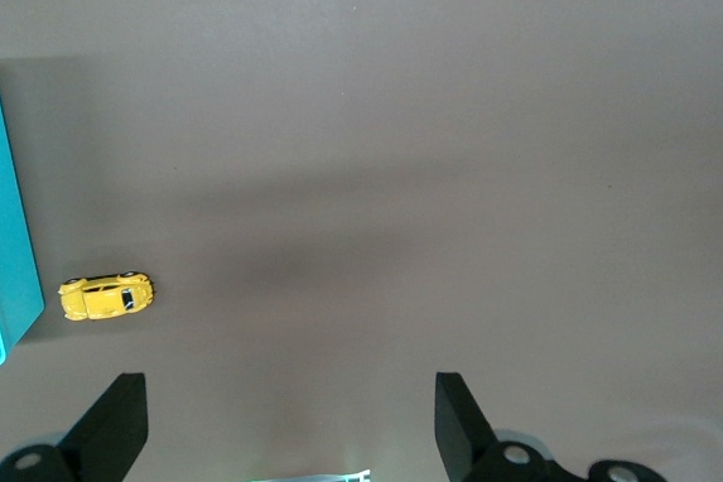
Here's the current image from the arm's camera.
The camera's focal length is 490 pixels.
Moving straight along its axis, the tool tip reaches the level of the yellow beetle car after 0.337 meters.
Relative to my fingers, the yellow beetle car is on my left.
